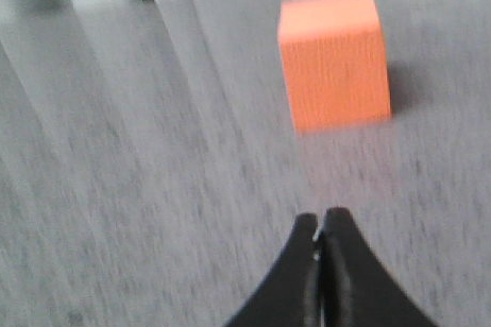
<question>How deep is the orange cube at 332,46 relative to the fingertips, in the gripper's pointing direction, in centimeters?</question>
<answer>Looks like 19.0 cm.</answer>
